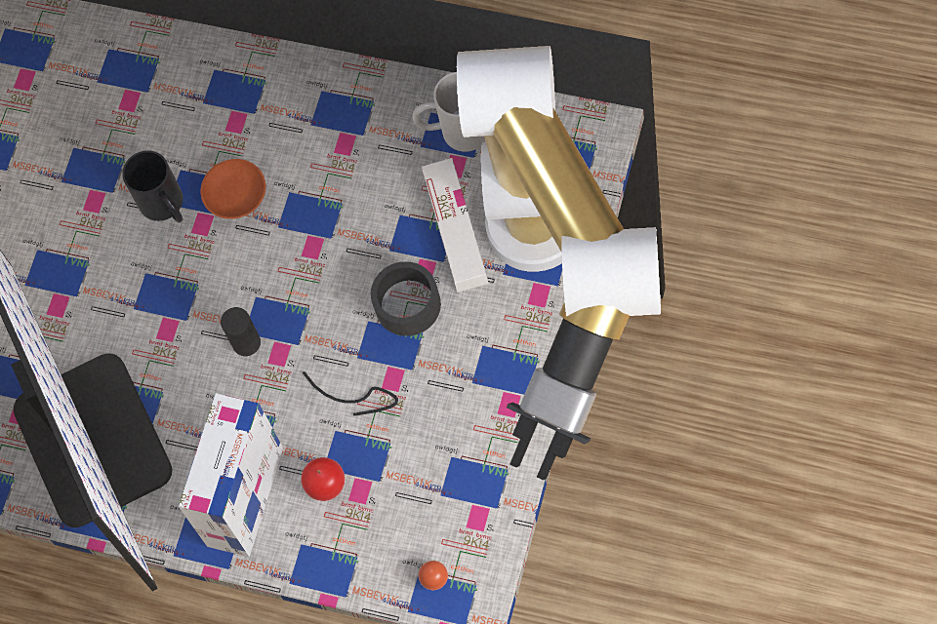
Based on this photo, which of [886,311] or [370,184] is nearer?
[370,184]

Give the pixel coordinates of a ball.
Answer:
[432,575]

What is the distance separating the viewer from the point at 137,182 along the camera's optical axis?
345.3 cm

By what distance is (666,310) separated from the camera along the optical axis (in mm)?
4113

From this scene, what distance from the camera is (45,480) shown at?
332.2 centimetres

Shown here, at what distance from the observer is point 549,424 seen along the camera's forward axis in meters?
2.903

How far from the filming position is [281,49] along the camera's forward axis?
355.0 cm

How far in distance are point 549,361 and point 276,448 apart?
54.6 centimetres

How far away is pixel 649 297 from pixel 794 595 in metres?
1.210

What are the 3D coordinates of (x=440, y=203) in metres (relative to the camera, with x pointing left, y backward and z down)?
(0.040, -3.391, -0.155)

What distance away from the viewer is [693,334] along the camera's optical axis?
409.2cm

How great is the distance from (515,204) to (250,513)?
550mm

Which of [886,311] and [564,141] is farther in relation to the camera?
[886,311]

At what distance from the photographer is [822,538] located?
3.936 meters

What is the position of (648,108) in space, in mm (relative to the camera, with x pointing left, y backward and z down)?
(-260, -3447, -294)

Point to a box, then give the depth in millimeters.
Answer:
(231,475), 3106 millimeters

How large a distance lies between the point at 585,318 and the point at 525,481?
1.530 feet

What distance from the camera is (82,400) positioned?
3.361 m
